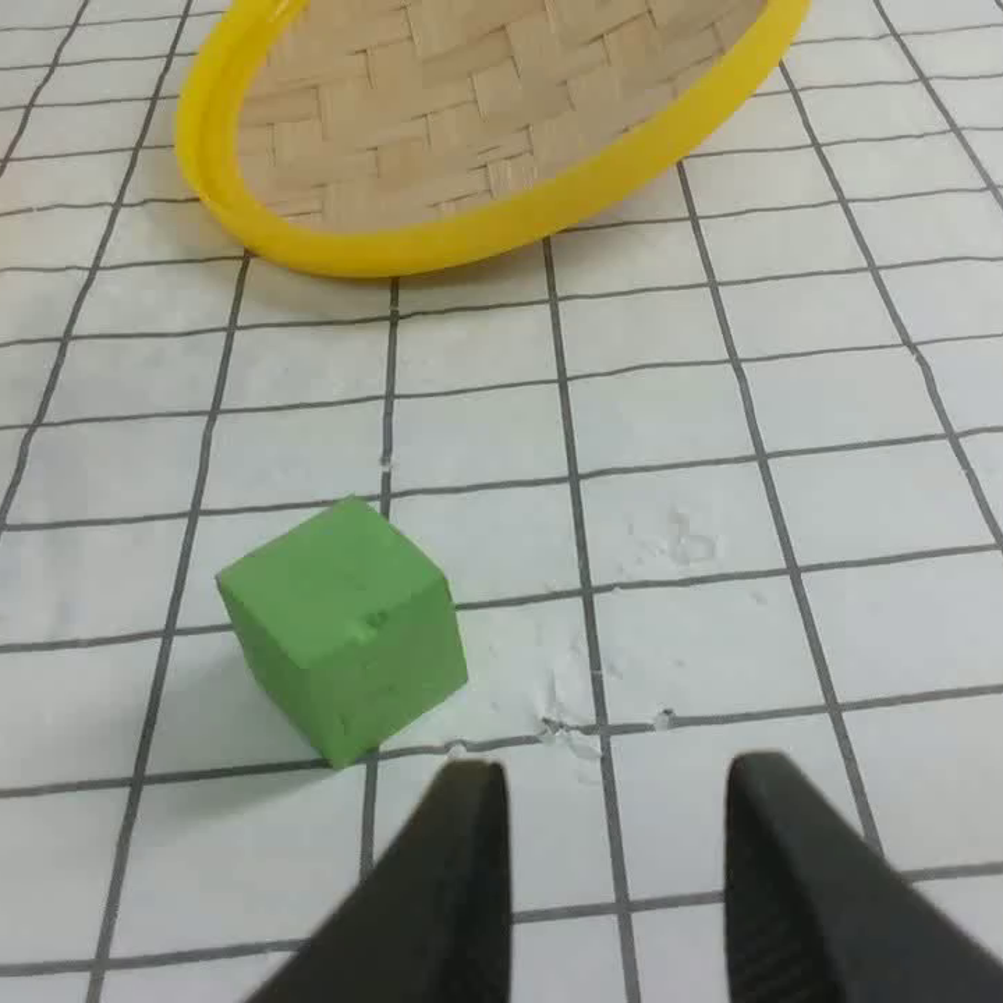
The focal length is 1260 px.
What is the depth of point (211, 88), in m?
0.444
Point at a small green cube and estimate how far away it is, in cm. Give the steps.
Location: (339, 601)
Opposite edges: (286, 532), (412, 720)
Apparent span = √((412 − 286)² + (720 − 532)²) = 226 px
Real span ≈ 4.7 cm
Distance from the camera = focal length × real span / apparent span = 1260 × 4.7 / 226 = 26.2 cm
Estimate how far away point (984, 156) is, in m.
0.410
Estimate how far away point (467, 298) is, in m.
0.378
